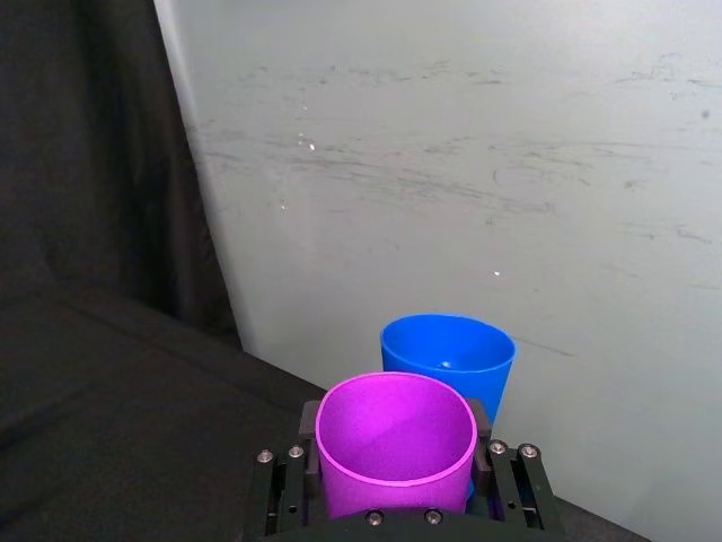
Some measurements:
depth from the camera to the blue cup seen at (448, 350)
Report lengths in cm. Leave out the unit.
25.0
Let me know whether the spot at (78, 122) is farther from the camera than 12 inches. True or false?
true
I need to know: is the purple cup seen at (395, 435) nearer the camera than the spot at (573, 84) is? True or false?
true
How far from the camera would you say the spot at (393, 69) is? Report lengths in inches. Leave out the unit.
22.7
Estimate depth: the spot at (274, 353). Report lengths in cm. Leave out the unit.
101.2
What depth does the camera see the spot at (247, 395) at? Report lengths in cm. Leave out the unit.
45.2
